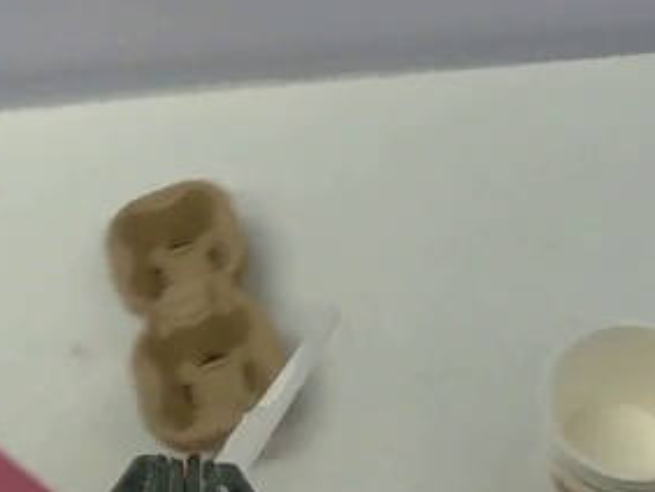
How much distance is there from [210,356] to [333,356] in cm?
9.0

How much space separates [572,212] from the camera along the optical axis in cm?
70.4

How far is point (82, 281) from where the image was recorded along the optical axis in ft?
2.419

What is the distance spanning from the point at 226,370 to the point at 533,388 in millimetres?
211

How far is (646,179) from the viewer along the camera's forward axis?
2.327ft

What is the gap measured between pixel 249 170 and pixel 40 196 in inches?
7.48

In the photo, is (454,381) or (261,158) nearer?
(454,381)

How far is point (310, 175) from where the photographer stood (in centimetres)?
75.7

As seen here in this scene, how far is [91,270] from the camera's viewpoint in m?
0.741

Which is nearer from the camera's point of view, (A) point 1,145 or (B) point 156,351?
(B) point 156,351

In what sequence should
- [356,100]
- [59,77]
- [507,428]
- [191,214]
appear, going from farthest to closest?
[59,77] → [356,100] → [191,214] → [507,428]

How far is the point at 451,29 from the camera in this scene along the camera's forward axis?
0.806m

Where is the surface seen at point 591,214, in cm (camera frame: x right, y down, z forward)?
(18.8, -2.2, 70.1)

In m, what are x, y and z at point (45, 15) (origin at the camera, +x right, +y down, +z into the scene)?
(-0.252, -0.207, 0.801)

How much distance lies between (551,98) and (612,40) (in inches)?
3.43

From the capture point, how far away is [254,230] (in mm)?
738

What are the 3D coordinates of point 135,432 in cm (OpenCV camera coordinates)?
(-14.3, 13.9, 66.4)

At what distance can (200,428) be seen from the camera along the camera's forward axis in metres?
0.607

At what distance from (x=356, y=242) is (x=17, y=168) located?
32.4 cm

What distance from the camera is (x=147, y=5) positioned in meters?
0.788

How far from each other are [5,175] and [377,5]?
358 mm

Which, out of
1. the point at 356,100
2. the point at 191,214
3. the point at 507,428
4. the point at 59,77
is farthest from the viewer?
the point at 59,77
